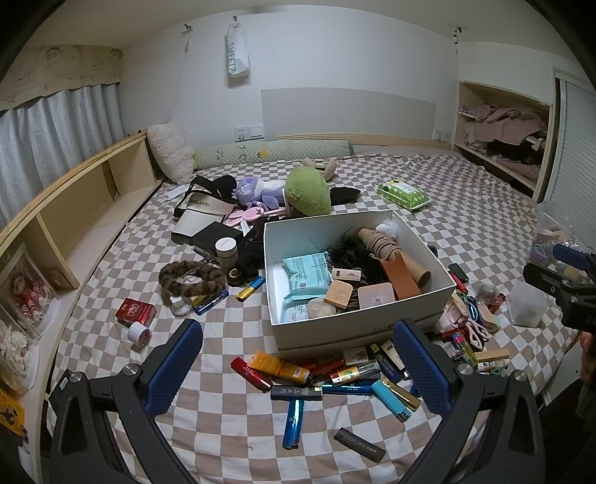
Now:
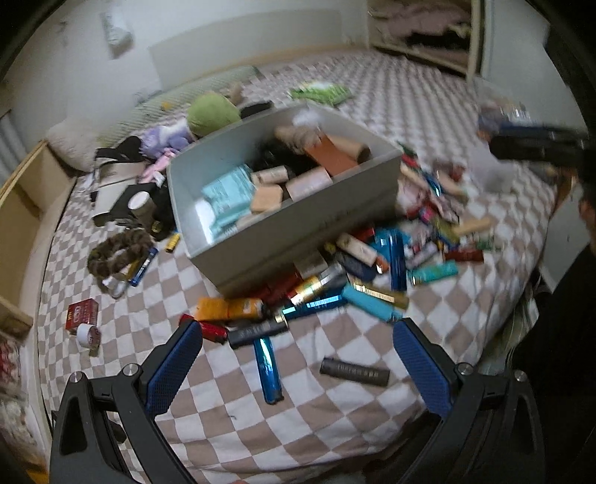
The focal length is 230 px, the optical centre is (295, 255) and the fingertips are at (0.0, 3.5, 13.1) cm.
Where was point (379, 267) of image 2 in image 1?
[406, 374]
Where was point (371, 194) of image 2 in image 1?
[420, 314]
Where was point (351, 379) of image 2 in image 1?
[354, 449]
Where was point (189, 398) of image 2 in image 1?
[217, 421]
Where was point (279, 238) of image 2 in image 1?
[342, 332]
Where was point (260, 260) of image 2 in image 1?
[319, 342]
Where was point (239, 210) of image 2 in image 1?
[313, 293]
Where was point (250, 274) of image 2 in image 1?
[307, 349]
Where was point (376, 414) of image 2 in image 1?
[362, 480]
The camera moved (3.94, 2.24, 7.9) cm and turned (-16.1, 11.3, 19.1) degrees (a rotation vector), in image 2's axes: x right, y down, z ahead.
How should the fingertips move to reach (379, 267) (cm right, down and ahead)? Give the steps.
Match in image 1: (406, 374)
Lens distortion: too large to triangulate
Estimated depth ~ 30.0 cm
Right of the camera ~ 11.5 cm
Down from the camera ~ 1.8 cm
Offset = (right, down, depth) - fingertips = (11.5, 1.8, 30.0) - (0.0, 3.5, 13.1) = (11.5, -1.7, 16.9) cm
Would the fingertips close on that exact spot? no
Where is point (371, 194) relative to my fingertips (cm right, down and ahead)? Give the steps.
Match in image 1: (420, 314)
Lens distortion: too large to triangulate
Estimated depth ~ 30.0 cm
Right of the camera ~ 10.5 cm
Down from the camera ~ -8.5 cm
Offset = (right, down, depth) - fingertips = (10.5, -8.5, 30.0) - (0.0, 3.5, 13.1) = (10.5, -12.0, 16.9) cm
Would the fingertips close on that exact spot? no
